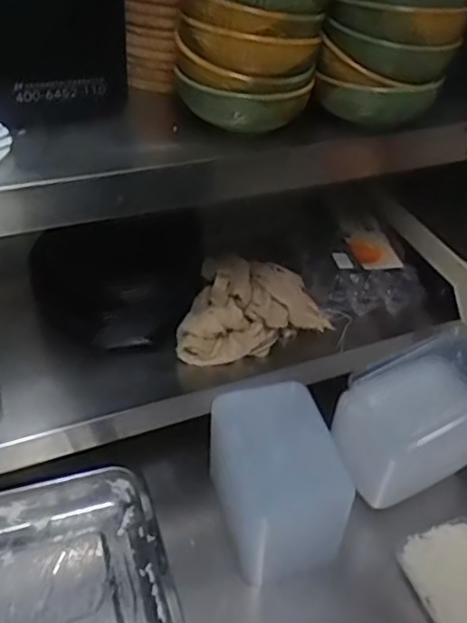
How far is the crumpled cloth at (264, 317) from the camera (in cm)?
77.7
